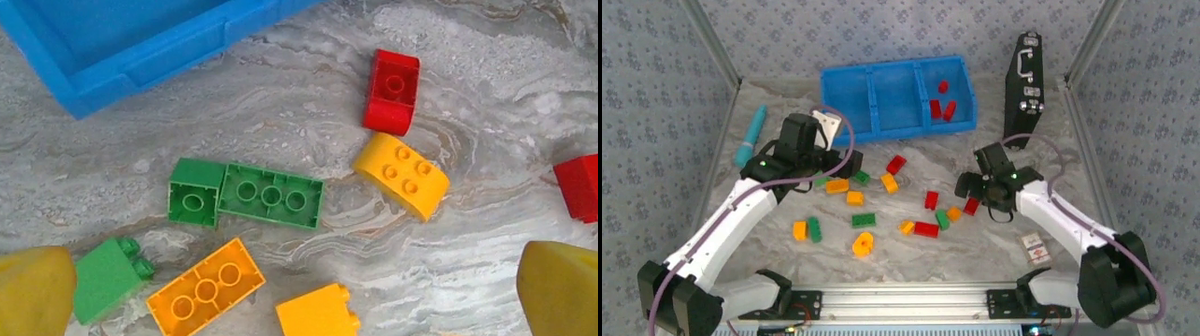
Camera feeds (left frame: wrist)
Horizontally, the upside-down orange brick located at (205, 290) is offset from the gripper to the left.
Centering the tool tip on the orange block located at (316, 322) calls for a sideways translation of 1.4 cm right.
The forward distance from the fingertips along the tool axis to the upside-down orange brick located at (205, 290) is 12.0 cm.
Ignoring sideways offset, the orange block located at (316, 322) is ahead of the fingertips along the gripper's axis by 10.2 cm.
